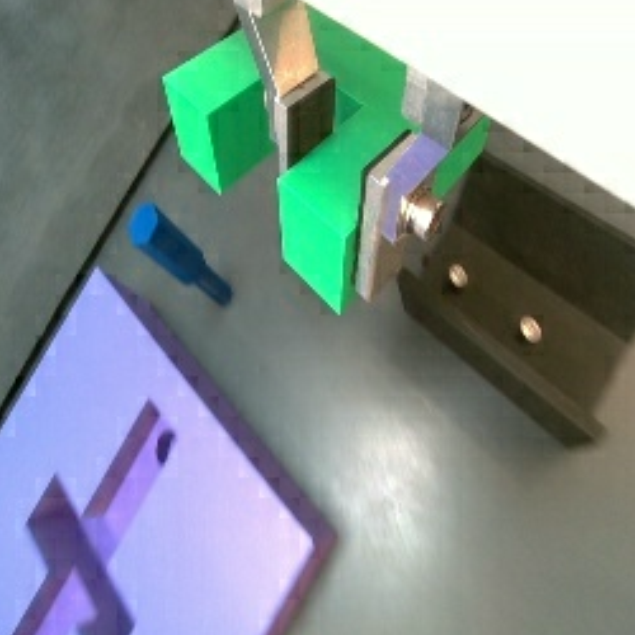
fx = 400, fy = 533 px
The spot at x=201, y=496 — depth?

Maybe 23.9 cm.

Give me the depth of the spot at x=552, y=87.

6.3 cm, roughly.

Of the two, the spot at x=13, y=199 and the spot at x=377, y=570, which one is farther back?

The spot at x=13, y=199, it's more distant.

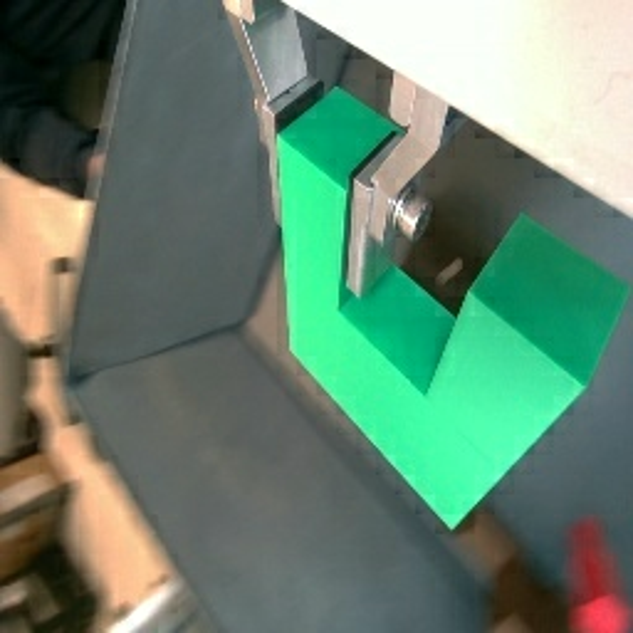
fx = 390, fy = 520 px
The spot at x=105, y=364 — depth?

Maybe 49.5 cm.

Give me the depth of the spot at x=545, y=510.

36.9 cm, roughly.

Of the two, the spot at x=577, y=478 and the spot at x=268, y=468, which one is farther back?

The spot at x=268, y=468, it's more distant.

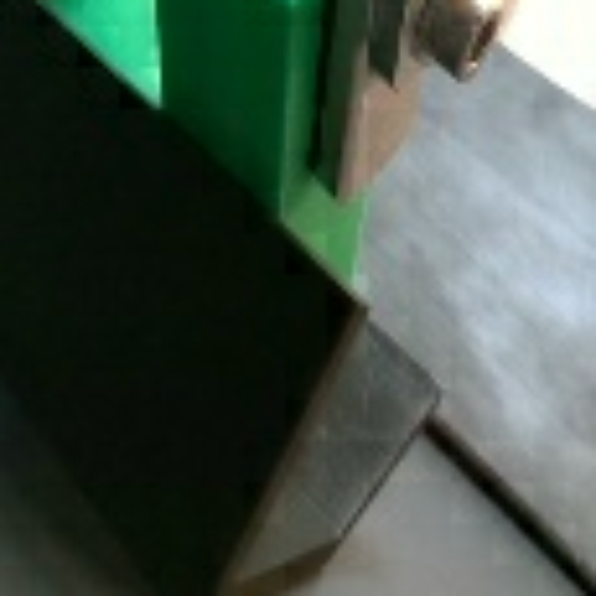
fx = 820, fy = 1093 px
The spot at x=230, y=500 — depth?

Maybe 13.0 cm.

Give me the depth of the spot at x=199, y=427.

13.3 cm, roughly.

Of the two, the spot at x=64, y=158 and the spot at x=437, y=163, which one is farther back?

The spot at x=437, y=163, it's more distant.

